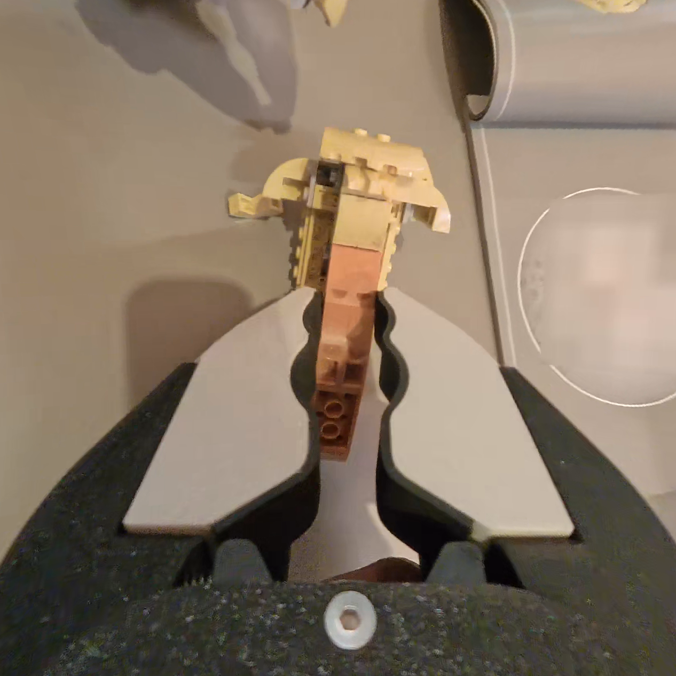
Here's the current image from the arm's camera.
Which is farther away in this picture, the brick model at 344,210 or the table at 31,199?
the table
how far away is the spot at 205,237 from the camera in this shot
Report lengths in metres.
~0.184 m
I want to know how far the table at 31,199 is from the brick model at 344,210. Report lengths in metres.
~0.136 m
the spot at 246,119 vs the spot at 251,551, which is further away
the spot at 246,119
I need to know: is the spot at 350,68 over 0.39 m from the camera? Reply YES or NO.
NO
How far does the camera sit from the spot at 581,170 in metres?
~0.211 m
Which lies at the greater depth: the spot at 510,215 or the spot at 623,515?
the spot at 510,215
